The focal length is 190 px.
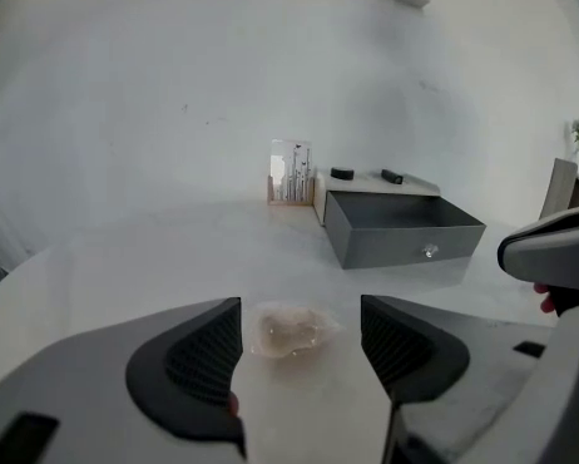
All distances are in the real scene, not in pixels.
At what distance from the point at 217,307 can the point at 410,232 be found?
0.699 feet

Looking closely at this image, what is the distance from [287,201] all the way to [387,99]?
33.4cm

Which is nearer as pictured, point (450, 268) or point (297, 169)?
point (450, 268)

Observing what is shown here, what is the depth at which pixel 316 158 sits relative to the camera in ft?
1.31

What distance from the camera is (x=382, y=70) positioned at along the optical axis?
0.30 m

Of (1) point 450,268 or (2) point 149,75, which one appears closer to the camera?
(1) point 450,268

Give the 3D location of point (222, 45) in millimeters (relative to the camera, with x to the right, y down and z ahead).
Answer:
(-153, -387, 281)

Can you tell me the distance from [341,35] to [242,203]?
44.0 centimetres

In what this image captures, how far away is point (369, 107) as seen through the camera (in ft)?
1.13

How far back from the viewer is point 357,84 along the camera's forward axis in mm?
322

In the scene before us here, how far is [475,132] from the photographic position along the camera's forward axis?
0.35 meters

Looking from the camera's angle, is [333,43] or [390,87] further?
[390,87]

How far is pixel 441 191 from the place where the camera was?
433 millimetres

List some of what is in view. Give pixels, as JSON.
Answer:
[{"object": "translucent packet", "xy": [290, 331]}]

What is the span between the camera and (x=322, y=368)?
0.413 feet

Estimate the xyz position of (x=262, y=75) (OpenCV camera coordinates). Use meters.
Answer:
(-0.063, -0.323, 0.317)

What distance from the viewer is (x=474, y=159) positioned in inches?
15.27

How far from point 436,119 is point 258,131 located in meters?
0.45
